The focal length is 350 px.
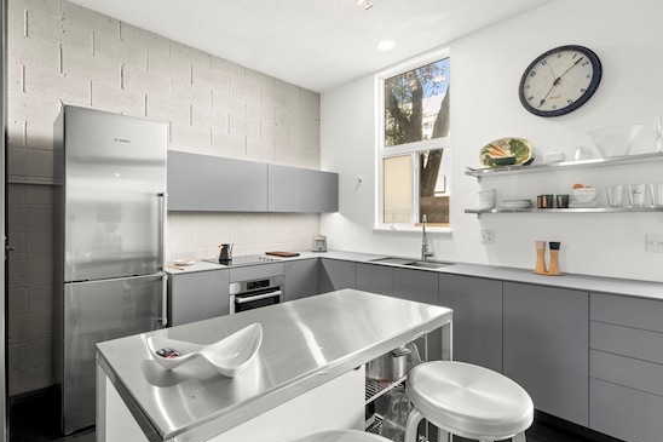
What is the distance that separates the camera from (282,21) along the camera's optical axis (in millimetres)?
2990

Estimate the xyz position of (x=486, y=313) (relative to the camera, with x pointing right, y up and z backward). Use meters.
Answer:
(1.13, -0.67, -2.61)

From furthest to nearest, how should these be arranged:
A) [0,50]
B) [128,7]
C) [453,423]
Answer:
[128,7] → [453,423] → [0,50]

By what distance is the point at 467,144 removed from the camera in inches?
132

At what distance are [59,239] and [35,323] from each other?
813 mm

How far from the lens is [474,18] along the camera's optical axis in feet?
10.0

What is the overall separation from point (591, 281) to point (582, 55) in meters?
1.68

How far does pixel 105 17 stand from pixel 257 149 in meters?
1.81

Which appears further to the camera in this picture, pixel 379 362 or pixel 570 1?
pixel 570 1

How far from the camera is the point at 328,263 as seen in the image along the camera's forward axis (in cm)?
381

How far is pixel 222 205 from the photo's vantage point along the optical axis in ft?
11.2

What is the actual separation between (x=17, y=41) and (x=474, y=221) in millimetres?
3963

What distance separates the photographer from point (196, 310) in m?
2.82

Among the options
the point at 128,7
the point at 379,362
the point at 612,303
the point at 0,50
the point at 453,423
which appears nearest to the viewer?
the point at 0,50

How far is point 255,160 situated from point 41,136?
6.52 feet

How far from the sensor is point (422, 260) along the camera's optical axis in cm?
358

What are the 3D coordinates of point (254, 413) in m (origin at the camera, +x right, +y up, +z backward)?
(-0.20, -0.49, -0.88)

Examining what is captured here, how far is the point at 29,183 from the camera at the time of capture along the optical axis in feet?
8.08

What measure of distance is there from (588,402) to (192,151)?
12.1 feet

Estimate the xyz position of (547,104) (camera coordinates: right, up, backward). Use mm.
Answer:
(1719, 930, -2862)

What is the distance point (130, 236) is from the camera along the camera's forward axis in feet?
7.84

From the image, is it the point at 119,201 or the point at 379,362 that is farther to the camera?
the point at 119,201

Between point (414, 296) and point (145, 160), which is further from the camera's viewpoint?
point (414, 296)
